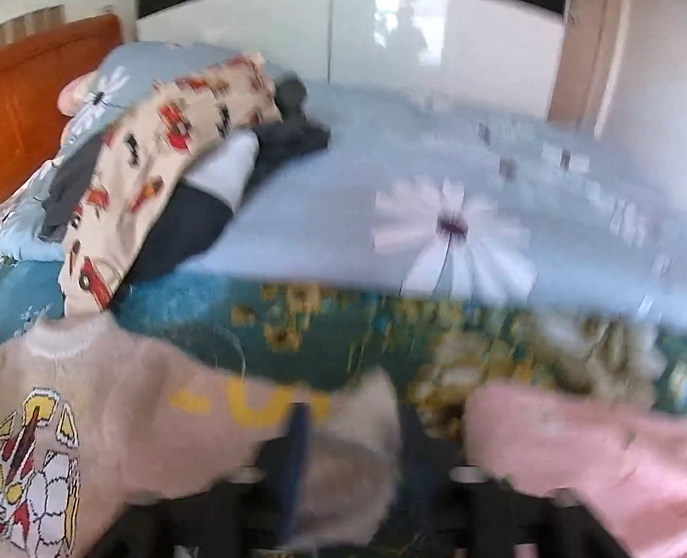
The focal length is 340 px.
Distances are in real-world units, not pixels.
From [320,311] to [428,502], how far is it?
271mm

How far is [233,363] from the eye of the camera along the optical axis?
0.286 metres

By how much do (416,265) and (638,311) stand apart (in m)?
0.316

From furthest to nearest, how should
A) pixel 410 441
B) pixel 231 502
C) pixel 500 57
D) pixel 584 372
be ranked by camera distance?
pixel 500 57
pixel 584 372
pixel 410 441
pixel 231 502

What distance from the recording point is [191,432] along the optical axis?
0.215 metres

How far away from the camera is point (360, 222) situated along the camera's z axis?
14.79 inches

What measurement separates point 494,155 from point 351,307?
454 mm

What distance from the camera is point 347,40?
116.5 centimetres

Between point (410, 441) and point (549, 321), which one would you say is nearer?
point (410, 441)

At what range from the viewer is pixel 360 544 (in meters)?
0.169

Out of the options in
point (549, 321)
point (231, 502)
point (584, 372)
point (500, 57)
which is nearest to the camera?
point (231, 502)

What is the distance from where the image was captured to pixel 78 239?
0.341m

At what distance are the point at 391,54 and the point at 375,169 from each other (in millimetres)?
1064

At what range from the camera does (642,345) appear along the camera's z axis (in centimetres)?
29.4

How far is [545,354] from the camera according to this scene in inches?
11.35

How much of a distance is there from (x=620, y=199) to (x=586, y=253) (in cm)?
34.0

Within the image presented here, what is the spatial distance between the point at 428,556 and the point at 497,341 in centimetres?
21.1

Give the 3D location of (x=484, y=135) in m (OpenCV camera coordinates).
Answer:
(0.330, -0.358, 0.707)

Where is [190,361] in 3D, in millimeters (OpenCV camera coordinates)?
(-137, 70, 271)

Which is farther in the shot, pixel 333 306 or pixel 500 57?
pixel 500 57

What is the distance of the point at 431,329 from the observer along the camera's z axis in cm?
31.4

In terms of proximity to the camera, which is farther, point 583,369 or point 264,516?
point 583,369

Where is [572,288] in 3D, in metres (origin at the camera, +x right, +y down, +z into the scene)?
(0.265, 0.002, 0.326)
